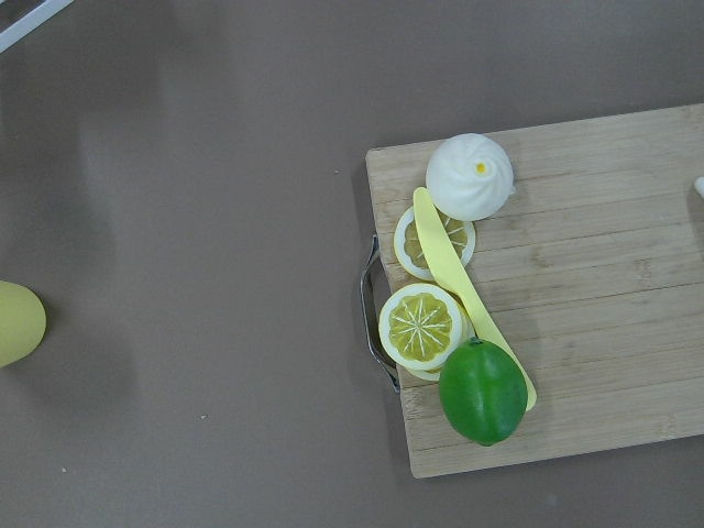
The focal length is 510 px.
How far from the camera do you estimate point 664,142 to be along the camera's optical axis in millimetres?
379

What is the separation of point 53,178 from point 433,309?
11.86 inches

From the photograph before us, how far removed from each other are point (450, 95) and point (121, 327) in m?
0.304

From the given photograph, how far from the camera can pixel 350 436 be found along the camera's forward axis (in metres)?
0.379

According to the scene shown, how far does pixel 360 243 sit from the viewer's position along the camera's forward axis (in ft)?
1.265

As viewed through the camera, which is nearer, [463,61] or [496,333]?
[496,333]

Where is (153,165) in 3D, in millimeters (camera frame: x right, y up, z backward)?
(-151, 77, -388)

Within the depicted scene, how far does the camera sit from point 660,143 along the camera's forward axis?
1.245 ft

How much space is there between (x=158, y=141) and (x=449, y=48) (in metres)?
0.233

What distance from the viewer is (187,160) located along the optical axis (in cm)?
38.8

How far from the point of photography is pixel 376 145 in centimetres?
38.9

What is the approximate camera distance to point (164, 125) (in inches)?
15.34

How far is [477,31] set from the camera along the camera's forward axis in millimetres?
394

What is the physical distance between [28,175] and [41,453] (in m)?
0.209

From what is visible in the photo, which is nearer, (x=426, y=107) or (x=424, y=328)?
(x=424, y=328)

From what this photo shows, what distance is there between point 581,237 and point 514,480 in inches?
7.32

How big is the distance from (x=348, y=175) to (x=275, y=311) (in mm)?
117

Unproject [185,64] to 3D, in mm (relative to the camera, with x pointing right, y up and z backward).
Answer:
(-128, 155, -392)

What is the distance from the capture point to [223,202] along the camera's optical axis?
1.268 ft

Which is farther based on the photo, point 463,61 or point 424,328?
point 463,61

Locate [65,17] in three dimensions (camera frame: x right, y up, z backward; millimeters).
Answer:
(-223, 194, -395)
